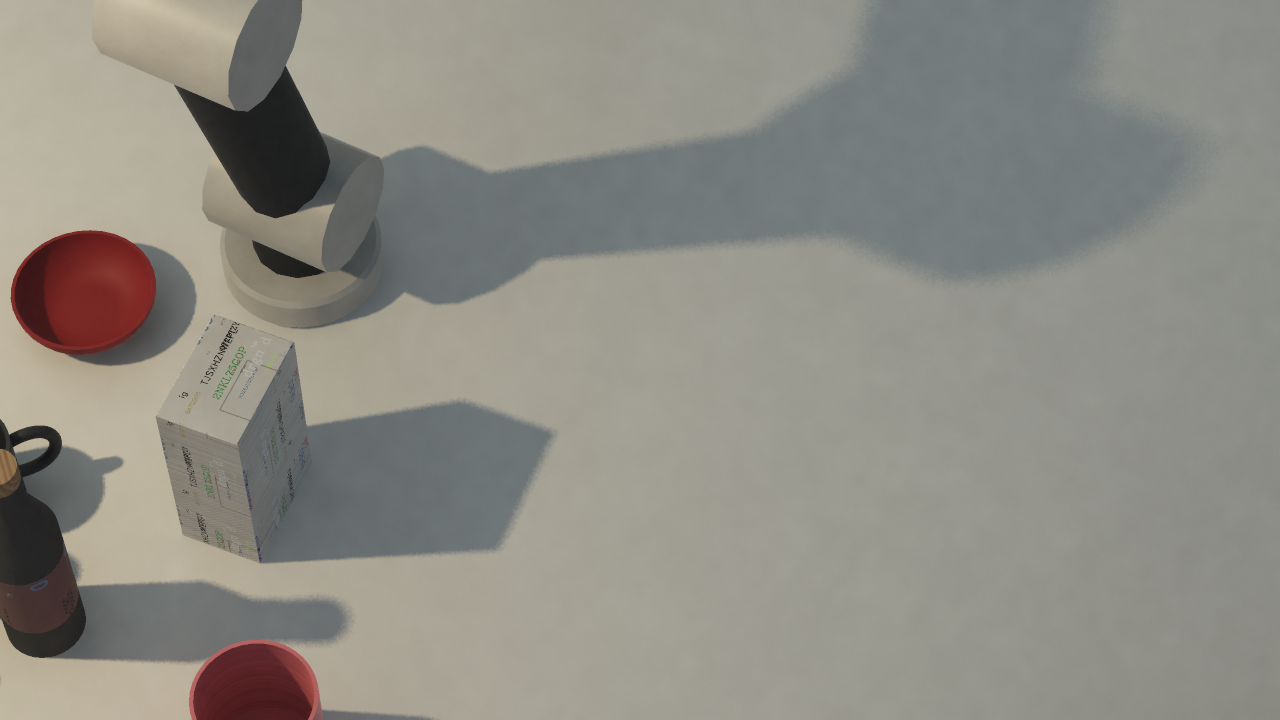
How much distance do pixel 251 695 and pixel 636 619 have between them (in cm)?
29.6

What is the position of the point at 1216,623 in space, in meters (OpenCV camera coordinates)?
(0.439, 0.201, 2.198)

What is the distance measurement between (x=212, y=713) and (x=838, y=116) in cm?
75.7

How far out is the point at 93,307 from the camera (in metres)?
2.325

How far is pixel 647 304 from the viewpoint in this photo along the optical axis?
7.689ft

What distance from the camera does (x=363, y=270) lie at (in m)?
2.313

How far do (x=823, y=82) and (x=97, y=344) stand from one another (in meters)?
0.658

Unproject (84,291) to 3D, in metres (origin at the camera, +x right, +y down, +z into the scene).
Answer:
(-0.450, -0.055, 2.334)

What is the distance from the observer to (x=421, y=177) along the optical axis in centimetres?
240.7

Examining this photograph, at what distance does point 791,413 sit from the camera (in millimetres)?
2291

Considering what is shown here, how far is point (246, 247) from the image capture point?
7.621 ft

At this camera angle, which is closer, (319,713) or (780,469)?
(319,713)

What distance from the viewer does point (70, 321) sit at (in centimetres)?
231.8

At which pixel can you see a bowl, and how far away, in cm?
(83, 292), 233.3 cm

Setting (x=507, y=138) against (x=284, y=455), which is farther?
(x=507, y=138)

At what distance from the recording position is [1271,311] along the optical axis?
235.3cm

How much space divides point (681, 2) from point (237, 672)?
0.764 meters

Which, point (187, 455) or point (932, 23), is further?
point (932, 23)
